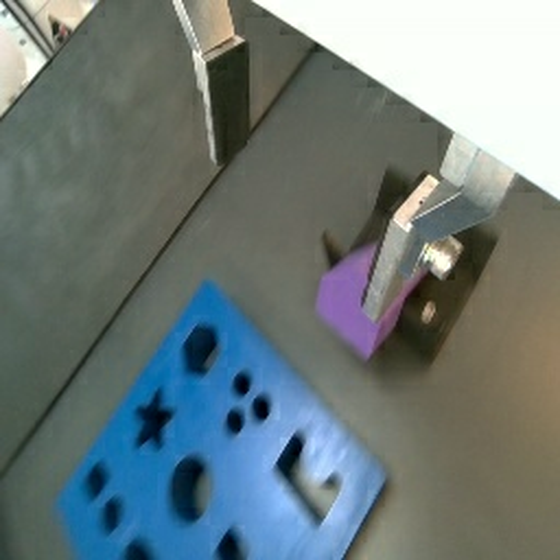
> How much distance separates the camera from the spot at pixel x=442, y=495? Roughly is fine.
about 29 centimetres
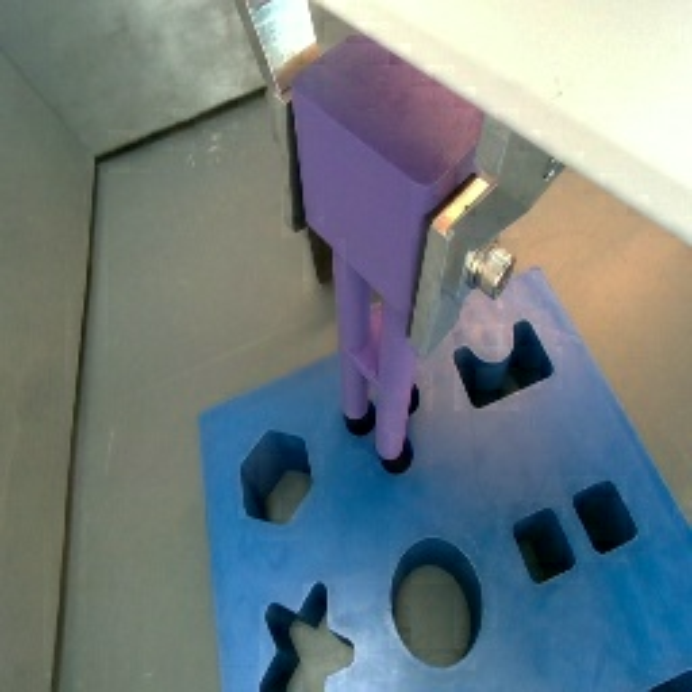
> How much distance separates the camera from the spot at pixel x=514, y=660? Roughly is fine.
about 19 centimetres
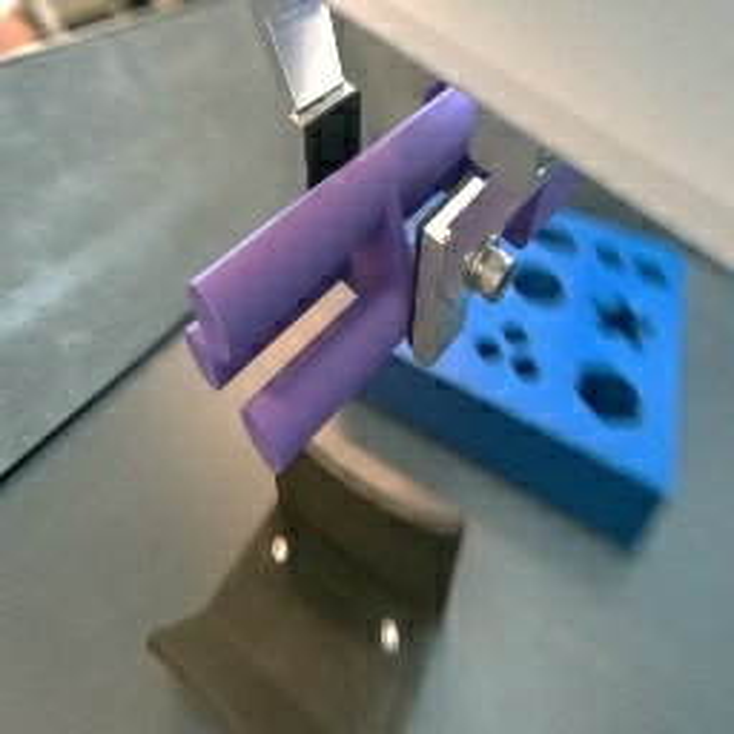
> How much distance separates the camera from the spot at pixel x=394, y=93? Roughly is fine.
about 59 centimetres
